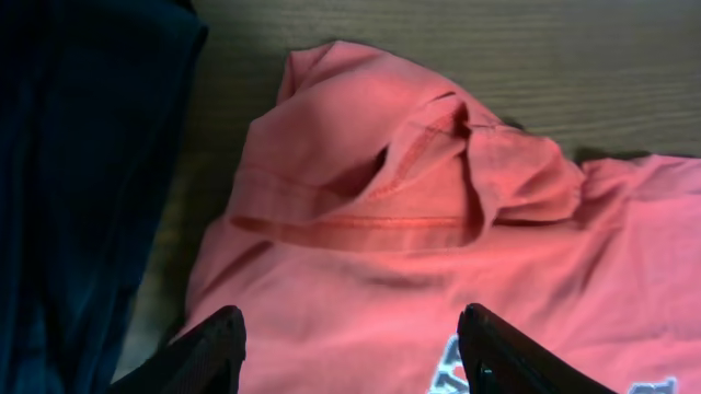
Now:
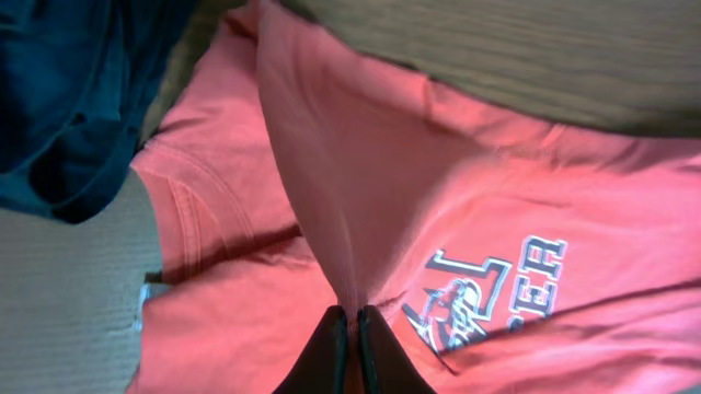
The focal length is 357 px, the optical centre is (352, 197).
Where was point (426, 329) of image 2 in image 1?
out of view
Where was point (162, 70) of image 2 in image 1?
[121, 328]
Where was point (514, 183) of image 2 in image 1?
[597, 324]
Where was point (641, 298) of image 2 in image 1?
out of view
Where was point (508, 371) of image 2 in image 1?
out of view
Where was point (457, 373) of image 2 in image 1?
out of view
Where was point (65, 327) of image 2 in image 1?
out of view
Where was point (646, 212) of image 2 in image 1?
out of view
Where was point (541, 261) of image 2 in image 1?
out of view
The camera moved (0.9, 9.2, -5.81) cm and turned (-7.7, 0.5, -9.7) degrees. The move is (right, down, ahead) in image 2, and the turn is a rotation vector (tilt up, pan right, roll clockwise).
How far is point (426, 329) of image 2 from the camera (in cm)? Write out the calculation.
Same point in image 1: out of view, so can't triangulate
Estimated depth ≈ 29.6 cm
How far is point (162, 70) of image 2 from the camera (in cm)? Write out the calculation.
Same point in image 1: (121, 328)
Lens distortion: small
Corrected for the turn = (121, 328) rotated by (7.7, -0.5, 9.7) degrees = (110, 237)
Shift in y = 237 - 70 = 167 px
Pixels from centre = 237 - 197 = 40 px
Depth = (focal length · move down - pixels from centre · move ahead) / shift = (357 · 9.2 - 40 · (-5.81)) / 167 = (3284.4 - (-232.4)) / 167 = 3516.8 / 167 = 21.1 cm
